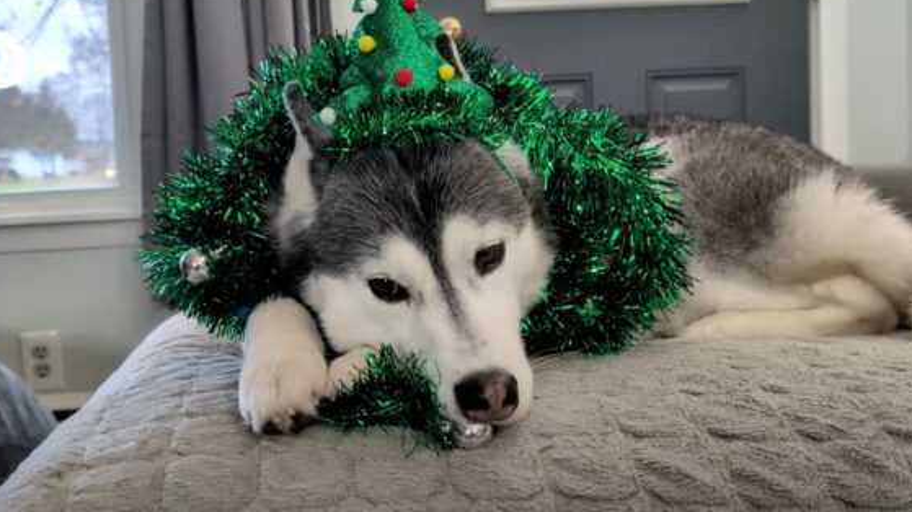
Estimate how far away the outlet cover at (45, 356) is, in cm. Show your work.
Edges: (42, 330), (42, 391)
Real size ~ 18.7 cm
Size in the image = 391 - 330 = 61 px
Focal length ~ 850 px
Depth = focal length * real size / size in the image = 850 * 18.7 / 61 = 260.6 cm
